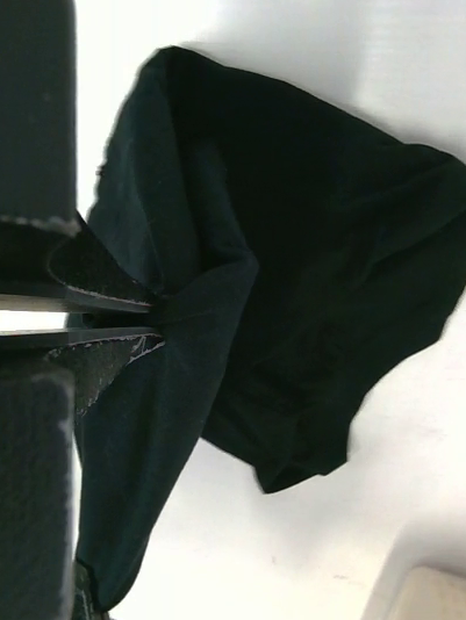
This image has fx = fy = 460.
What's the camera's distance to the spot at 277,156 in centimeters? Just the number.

26.5

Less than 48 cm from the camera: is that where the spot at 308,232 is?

Yep.

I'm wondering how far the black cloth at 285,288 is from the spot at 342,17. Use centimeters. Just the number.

14.9

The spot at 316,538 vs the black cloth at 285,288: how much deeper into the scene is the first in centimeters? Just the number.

12.2

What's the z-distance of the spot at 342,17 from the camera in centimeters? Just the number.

23.4

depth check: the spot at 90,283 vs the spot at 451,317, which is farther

spot at 451,317

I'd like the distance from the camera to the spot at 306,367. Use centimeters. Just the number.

33.0

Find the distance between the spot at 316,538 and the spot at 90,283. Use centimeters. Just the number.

41.3

